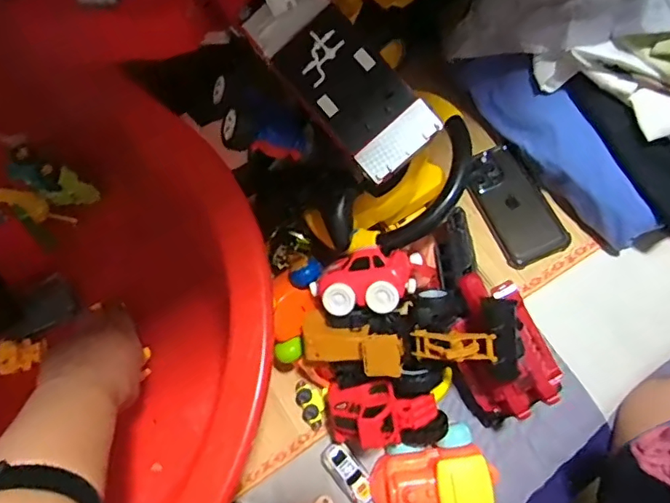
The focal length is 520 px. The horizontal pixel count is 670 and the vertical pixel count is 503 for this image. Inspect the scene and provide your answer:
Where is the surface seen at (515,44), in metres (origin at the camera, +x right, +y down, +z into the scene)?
(0.197, -0.226, 0.561)

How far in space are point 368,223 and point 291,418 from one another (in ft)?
0.722

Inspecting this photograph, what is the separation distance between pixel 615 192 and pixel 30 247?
2.131 ft

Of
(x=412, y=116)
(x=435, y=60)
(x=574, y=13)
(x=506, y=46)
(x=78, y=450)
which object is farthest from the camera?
(x=435, y=60)

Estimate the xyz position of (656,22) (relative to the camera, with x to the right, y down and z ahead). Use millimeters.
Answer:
(300, -214, 476)

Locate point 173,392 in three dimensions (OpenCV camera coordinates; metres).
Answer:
(-0.172, 0.150, 0.572)

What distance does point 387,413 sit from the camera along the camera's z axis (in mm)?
482

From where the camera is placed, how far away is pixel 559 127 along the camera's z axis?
565 mm

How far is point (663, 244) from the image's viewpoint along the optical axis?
594 millimetres

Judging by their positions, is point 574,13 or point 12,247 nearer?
point 574,13

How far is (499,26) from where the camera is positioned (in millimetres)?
556

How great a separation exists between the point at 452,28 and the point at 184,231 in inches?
15.46

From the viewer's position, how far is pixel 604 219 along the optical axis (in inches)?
22.10

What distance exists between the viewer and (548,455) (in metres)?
0.551

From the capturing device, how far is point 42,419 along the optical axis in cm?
39.3

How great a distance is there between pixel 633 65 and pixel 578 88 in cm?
5.7

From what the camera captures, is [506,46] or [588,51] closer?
[588,51]

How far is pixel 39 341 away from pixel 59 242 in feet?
0.385

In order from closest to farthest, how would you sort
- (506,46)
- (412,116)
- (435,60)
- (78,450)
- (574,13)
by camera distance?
(78,450) → (412,116) → (574,13) → (506,46) → (435,60)

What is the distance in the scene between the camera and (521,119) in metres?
0.596

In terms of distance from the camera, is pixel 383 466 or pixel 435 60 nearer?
pixel 383 466

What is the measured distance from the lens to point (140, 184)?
25.50 inches

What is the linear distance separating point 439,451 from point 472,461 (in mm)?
36
